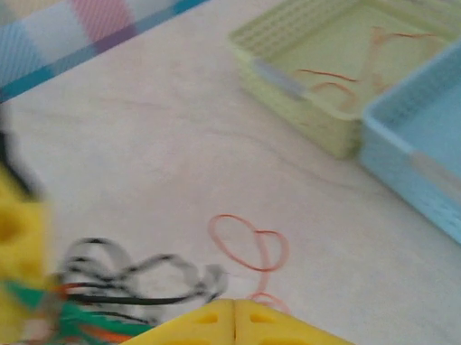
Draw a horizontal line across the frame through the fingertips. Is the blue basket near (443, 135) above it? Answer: Yes.
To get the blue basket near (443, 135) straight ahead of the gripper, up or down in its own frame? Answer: It's down in the gripper's frame.
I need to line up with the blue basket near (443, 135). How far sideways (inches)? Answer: From here, 9.9 in right.
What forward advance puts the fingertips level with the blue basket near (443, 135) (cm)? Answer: About 33.4 cm, forward only.
